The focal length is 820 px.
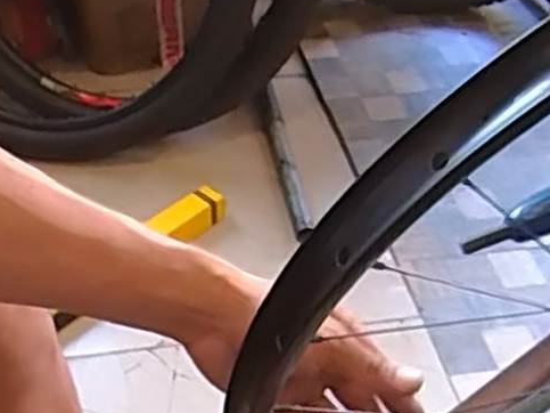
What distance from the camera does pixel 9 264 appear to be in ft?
1.354

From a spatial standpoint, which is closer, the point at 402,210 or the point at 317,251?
the point at 402,210

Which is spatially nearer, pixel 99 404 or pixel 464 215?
pixel 99 404

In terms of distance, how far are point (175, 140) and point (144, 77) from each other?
22.9cm

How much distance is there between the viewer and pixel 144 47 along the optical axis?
1.518m

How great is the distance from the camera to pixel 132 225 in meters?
0.457

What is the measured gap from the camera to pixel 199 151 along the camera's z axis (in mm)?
1365

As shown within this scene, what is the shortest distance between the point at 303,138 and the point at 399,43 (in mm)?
352

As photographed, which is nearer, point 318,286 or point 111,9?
point 318,286

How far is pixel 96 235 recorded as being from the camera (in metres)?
0.438

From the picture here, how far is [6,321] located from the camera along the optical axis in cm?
53.1

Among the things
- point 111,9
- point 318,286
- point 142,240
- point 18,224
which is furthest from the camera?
point 111,9

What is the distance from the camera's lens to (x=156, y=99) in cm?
137.3

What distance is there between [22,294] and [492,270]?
36.40 inches

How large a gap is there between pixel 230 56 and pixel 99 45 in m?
0.314

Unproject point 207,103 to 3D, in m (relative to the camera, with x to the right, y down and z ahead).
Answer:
(-0.115, -0.174, 1.380)

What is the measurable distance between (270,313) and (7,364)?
0.252 metres

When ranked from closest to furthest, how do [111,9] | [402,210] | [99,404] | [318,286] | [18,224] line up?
[402,210], [318,286], [18,224], [99,404], [111,9]

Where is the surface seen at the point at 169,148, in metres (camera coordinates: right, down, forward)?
(-0.178, -0.096, 1.358)

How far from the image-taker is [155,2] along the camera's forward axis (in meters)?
1.441

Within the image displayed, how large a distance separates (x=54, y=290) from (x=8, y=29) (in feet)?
3.582

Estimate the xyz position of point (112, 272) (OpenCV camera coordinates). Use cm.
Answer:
(-8.9, 3.6, 44.2)

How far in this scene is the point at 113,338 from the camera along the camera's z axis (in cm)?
109.3
